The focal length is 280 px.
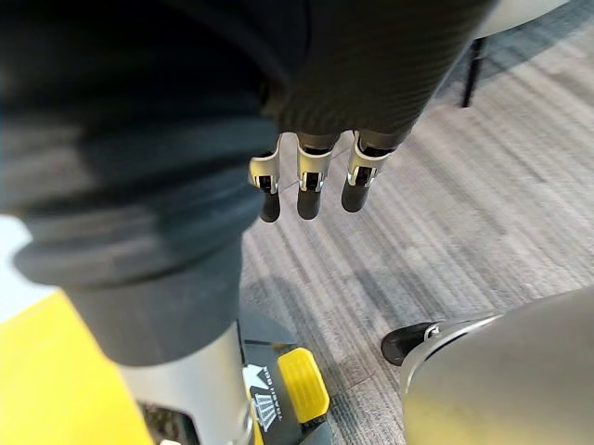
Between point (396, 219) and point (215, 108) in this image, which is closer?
point (215, 108)

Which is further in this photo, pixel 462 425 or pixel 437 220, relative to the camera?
pixel 437 220

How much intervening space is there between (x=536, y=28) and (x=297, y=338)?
905 millimetres

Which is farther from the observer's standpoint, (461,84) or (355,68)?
(461,84)

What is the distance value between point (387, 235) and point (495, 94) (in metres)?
0.403

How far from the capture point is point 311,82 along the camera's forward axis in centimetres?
6.4

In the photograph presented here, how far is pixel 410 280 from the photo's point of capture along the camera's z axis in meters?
0.559

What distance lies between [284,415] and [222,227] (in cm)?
42.5

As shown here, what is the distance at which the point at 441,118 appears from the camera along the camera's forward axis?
25.54 inches

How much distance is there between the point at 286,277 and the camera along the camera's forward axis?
2.145ft

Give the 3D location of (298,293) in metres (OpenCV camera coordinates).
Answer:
(0.021, 0.132, 0.631)

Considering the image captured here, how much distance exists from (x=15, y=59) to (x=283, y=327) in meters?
0.624

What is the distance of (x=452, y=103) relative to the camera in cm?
65.1

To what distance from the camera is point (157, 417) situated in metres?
0.067

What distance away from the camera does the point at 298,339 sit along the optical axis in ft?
1.963

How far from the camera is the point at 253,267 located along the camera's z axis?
692 millimetres

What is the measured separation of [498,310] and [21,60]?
0.632 m

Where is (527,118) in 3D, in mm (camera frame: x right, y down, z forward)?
(500, -245, 583)

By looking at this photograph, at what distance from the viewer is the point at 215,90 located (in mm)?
49

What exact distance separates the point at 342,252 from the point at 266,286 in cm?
19.5

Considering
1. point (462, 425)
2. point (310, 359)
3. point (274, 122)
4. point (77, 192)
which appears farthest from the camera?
point (310, 359)

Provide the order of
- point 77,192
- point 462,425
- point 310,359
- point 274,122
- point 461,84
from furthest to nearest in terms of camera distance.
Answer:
point 461,84 → point 310,359 → point 462,425 → point 274,122 → point 77,192

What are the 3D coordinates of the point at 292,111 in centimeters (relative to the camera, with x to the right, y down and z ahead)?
(0.1, -3.3, 7.5)
